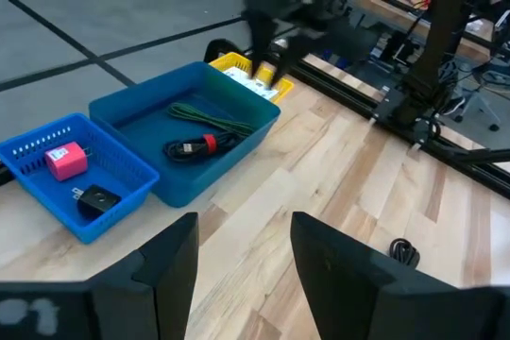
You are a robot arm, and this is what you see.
Operator: If arms enter from the left and right edges of the photo and the nearer arm always does the grasp, should the right arm take the black block at (x=96, y=197)?
Robot: no
Operator: For the pink-red cube at (x=65, y=161) to be deleted by the crop, which half of the frame should be trimmed off, right or left?
Robot: left
